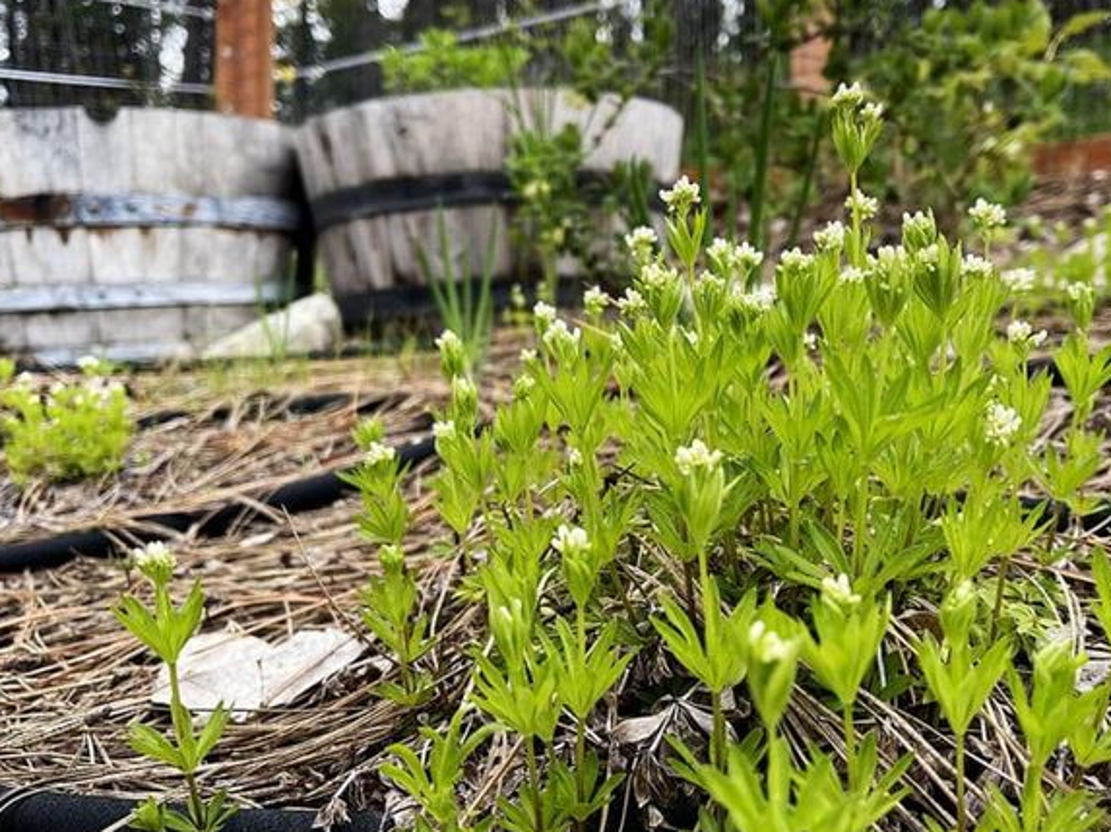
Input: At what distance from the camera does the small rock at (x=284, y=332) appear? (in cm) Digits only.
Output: 241.1
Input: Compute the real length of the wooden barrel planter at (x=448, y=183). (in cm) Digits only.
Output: 63.9
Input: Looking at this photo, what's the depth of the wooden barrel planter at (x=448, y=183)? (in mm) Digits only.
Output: 2589
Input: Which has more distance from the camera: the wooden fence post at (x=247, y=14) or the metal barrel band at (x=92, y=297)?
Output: wooden fence post
